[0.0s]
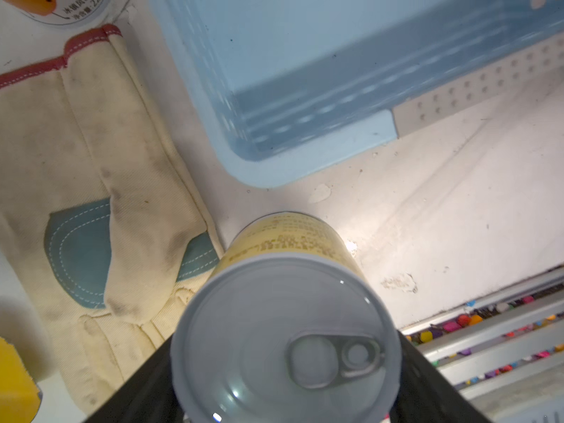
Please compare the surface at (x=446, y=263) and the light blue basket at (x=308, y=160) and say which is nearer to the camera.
The light blue basket at (x=308, y=160).

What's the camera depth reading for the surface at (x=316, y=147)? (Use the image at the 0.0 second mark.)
0.086 metres.

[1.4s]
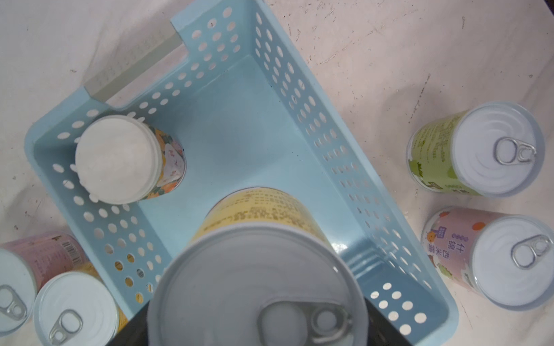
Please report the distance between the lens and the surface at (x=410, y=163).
0.257 metres.

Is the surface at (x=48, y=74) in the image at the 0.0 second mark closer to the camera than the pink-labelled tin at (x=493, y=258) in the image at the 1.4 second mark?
Yes.

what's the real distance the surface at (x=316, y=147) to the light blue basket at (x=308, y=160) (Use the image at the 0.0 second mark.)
0.005 metres.

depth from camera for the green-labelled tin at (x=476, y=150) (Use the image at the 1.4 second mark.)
0.203 metres.

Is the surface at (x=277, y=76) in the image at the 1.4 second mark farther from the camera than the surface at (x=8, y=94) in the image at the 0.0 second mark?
Yes.

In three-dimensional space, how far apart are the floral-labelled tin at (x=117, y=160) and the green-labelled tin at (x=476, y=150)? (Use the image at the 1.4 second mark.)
0.291 metres.

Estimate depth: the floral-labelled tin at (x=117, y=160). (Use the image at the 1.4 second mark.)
0.170 metres.

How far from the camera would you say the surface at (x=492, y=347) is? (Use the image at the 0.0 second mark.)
0.210 metres.

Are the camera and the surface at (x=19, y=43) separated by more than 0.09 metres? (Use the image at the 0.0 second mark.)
Yes.

